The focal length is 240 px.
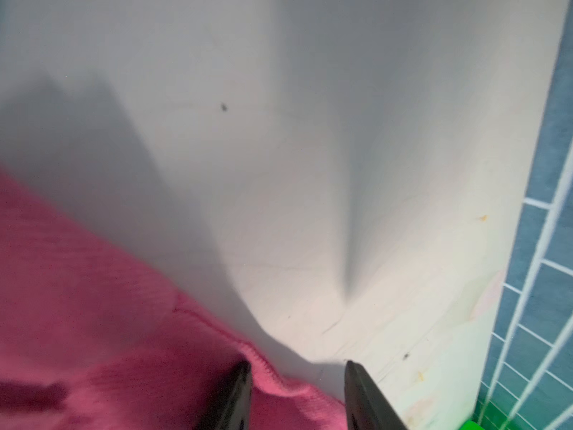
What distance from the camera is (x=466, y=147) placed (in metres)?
0.111

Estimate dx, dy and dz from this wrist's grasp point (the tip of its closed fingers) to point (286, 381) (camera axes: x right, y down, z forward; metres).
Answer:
(-0.004, 0.017, 0.017)

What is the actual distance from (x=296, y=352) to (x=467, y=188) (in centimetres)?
11.8

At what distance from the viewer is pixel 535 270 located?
8.91 inches

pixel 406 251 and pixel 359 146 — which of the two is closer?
pixel 359 146

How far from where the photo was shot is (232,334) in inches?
3.25

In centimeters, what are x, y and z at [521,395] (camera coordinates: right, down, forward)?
(37.9, 27.1, 35.5)

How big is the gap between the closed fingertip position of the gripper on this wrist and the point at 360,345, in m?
0.054

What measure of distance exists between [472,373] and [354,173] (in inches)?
17.39

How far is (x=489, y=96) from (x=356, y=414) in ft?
0.437

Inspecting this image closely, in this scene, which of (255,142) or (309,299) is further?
(309,299)

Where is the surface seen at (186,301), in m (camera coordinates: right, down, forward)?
(-0.029, 0.024, 0.070)

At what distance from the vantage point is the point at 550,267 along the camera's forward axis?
215 mm

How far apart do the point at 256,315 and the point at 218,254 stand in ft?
0.096

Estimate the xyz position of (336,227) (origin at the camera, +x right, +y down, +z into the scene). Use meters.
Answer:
(0.018, 0.005, 0.088)

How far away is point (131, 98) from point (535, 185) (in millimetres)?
263

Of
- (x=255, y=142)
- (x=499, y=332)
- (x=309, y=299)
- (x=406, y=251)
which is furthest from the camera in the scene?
(x=499, y=332)

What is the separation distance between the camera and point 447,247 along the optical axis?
0.137 m

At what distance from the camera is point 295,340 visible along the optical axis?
0.101 m

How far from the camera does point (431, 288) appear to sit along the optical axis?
14.8 centimetres

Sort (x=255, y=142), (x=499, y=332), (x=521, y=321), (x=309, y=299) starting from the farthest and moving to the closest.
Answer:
(x=499, y=332)
(x=521, y=321)
(x=309, y=299)
(x=255, y=142)

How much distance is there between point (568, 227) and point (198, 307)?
0.921 ft

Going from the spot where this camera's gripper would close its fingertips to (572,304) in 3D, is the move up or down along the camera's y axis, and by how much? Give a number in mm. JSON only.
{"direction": "down", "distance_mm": 26}

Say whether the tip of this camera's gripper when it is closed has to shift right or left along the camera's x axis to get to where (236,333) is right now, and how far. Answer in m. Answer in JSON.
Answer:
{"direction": "left", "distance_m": 0.022}

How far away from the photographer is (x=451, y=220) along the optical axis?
12.8 cm

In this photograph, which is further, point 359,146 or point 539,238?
point 539,238

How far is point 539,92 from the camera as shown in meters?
0.129
